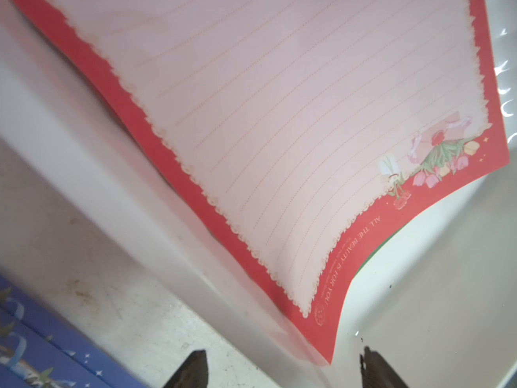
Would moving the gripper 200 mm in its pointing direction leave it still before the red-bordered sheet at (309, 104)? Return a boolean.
false
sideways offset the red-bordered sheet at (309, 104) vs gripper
right by 13 mm
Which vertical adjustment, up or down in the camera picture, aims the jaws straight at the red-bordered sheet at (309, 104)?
up
